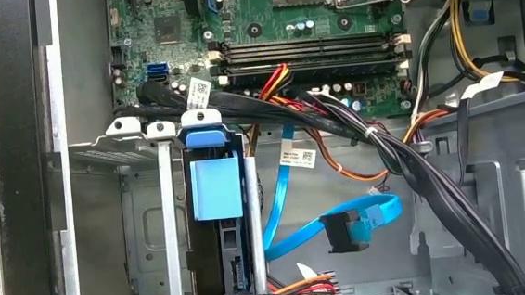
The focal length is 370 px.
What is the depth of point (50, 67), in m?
0.151
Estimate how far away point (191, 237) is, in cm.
16.4
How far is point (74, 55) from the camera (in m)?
0.225
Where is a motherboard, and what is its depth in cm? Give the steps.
Location: (216, 13)
Edges: (109, 29), (403, 29)
Size in pixels = 403 - 109 = 294 px
True size ~ 24.4 cm
Depth = focal length * true size / size in pixels = 370 * 24.4 / 294 = 30.7 cm
